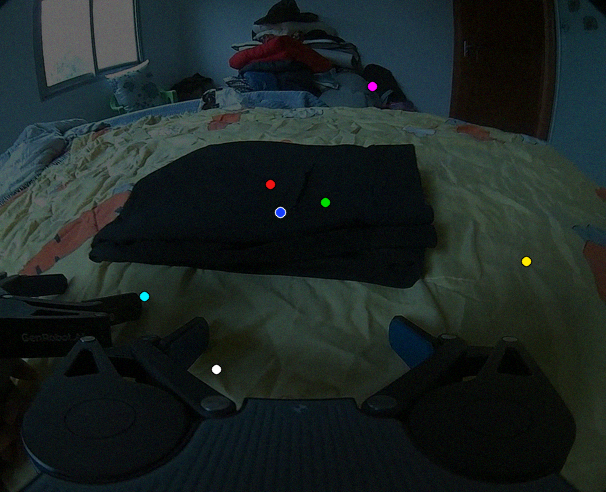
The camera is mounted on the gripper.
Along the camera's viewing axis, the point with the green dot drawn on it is 20.5 centimetres out.
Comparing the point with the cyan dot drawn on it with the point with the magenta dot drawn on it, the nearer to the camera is the point with the cyan dot drawn on it.
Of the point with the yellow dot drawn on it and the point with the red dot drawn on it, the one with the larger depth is the point with the red dot drawn on it.
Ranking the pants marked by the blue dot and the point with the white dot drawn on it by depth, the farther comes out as the pants marked by the blue dot.
